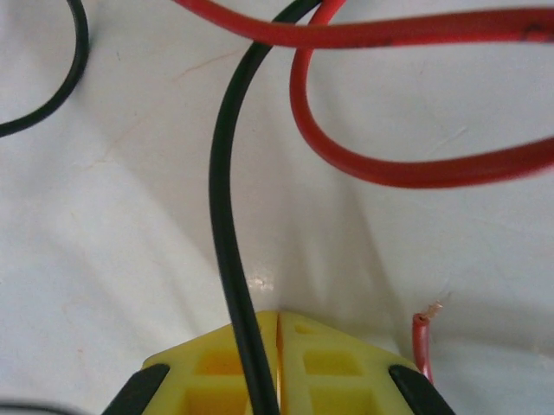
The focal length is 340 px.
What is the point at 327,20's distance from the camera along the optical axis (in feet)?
0.239

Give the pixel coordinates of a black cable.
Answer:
(227, 216)

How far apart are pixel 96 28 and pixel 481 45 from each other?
9.8 centimetres

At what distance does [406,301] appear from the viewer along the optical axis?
0.259 feet

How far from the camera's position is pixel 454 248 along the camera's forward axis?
0.073 metres

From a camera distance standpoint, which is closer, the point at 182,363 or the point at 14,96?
the point at 182,363

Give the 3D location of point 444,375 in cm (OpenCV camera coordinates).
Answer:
(4.0, 4.0, 7.9)

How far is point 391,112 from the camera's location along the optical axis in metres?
0.072

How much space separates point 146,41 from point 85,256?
0.244 ft

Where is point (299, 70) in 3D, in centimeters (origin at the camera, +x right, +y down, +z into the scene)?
(0.6, -3.1, 7.8)

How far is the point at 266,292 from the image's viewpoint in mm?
93

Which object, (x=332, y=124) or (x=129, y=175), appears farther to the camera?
(x=129, y=175)

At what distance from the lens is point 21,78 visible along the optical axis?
0.112 metres

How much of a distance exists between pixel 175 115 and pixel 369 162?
0.175 feet

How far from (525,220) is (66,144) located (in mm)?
128

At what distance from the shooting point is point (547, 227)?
66mm

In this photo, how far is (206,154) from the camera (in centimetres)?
9.1

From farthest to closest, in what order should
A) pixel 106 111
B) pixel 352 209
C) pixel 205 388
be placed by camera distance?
pixel 106 111, pixel 352 209, pixel 205 388
